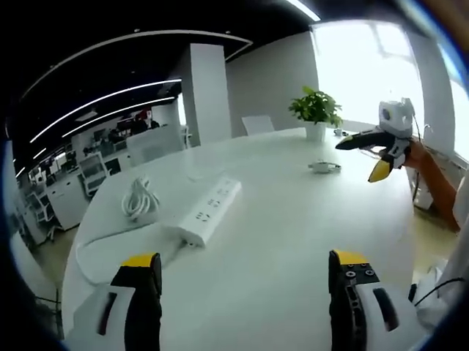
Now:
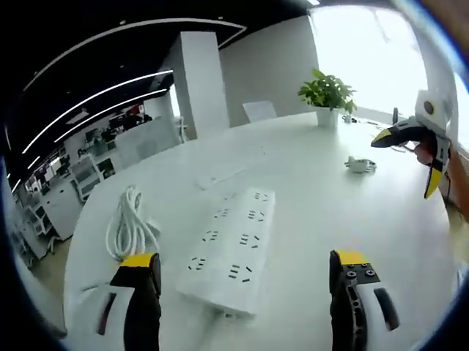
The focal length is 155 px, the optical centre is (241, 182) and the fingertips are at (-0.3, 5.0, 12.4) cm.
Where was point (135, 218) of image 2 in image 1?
[145, 191]
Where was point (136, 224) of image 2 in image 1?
[145, 195]
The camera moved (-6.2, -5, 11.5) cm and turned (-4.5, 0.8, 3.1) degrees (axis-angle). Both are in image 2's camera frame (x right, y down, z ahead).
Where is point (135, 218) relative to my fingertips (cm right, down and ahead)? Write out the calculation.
Match in image 1: (145, 191)
Lens distortion: too large to triangulate
Depth ≈ 21.3 cm
Right of the camera ≈ -18.0 cm
Down from the camera ≈ 6.1 cm
From the fingertips = (right, down, depth) − fingertips = (-18.0, 6.1, 21.3) − (-0.3, 5.0, 12.4) = (-17.7, 1.1, 8.9) cm
Between the fingers? no
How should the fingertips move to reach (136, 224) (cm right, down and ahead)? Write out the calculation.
Match in image 1: (145, 195)
Lens distortion: too large to triangulate
Depth ≈ 20.5 cm
Right of the camera ≈ -17.2 cm
Down from the camera ≈ 6.9 cm
From the fingertips = (right, down, depth) − fingertips = (-17.2, 6.9, 20.5) − (-0.3, 5.0, 12.4) = (-16.9, 1.9, 8.1) cm
Between the fingers? no
